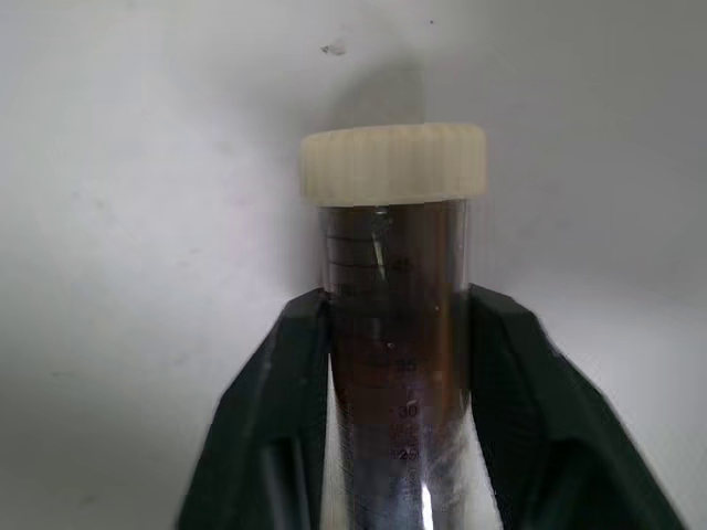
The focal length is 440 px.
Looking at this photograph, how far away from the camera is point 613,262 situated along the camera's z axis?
101 millimetres

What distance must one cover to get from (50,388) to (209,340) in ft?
0.143

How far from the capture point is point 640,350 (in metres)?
0.106

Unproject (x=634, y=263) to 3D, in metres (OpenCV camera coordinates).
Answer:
(0.067, 0.000, 0.102)

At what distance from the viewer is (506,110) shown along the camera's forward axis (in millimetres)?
93

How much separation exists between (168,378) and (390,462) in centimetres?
6.0

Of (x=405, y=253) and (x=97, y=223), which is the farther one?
(x=97, y=223)

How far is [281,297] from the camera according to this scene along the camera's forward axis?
0.345 ft

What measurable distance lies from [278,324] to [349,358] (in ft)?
0.049

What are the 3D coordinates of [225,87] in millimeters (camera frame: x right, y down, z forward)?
(-26, -38, 93)

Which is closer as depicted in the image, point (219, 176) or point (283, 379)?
point (283, 379)

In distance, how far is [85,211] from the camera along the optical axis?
100 millimetres

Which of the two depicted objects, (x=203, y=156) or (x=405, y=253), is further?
(x=203, y=156)

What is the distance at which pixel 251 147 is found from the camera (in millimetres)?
96

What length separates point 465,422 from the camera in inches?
3.53

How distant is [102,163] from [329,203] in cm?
5.8

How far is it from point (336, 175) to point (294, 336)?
1.10 inches

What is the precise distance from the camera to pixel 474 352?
8.6 centimetres

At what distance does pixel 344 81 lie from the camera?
0.092m

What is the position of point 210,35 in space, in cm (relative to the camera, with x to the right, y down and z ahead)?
(-2.9, -4.8, 9.0)
